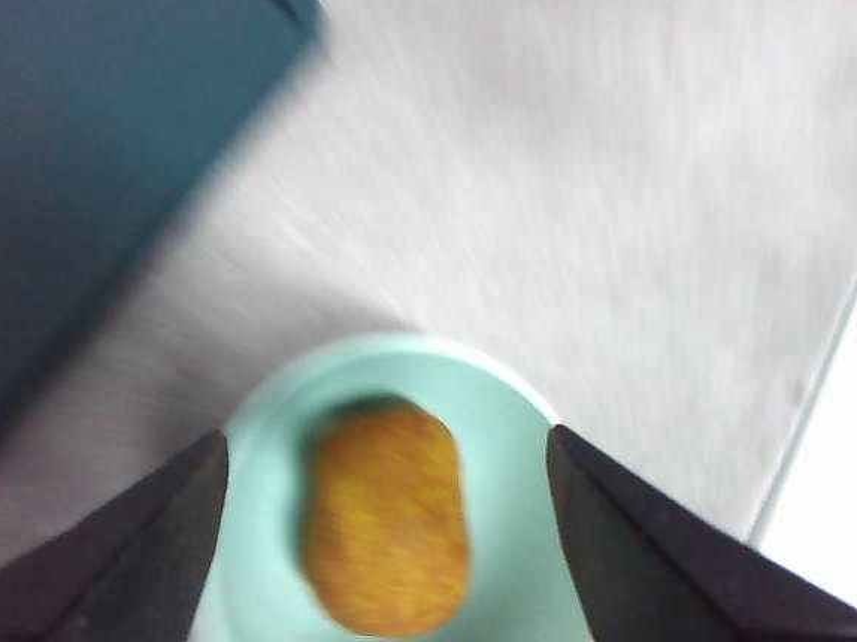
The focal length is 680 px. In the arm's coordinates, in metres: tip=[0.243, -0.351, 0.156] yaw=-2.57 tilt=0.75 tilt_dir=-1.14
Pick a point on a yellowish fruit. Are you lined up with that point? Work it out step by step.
Yellowish fruit: at (387, 515)
Spot straight below the gripper: (358, 490)
Gap right in the picture ≈ 0.008 m
Gap up in the picture ≈ -0.008 m
Picture right, in the arm's axes = (cos(yaw), sin(yaw)) = (cos(-2.57), sin(-2.57)) = (-0.841, -0.541)
Picture up, in the arm's axes = (-sin(yaw), cos(yaw)) = (0.541, -0.841)
Move = gap right × picture right + gap up × picture up = 0.008 × (-0.841, -0.541) + (-0.008) × (0.541, -0.841) = (-0.011, 0.002) m
New position = tip + move = (0.243, -0.351) + (-0.011, 0.002) = (0.232, -0.349) m
Length of the move = √((-0.011)² + 0.002²) = 0.011 m
Lined up (within 0.02 m)? 0.011 < 0.02, so yes
